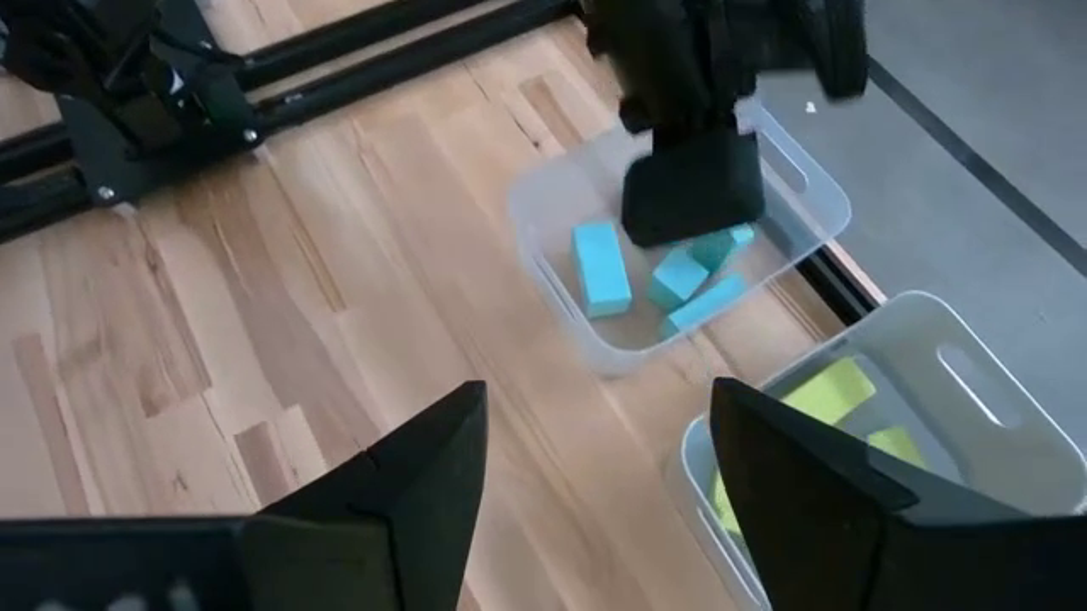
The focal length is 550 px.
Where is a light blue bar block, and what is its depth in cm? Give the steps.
Pixel: (722, 294)
Edge pixels: (661, 336), (742, 281)
Size in pixels = sqrt((742 - 661)^2 + (336 - 281)^2) = 98 px
Real size: about 6.8 cm
Depth = focal length * real size / size in pixels = 550 * 6.8 / 98 = 38.2 cm
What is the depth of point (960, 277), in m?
1.420
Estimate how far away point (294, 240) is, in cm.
41.1
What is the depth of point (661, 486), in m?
0.358
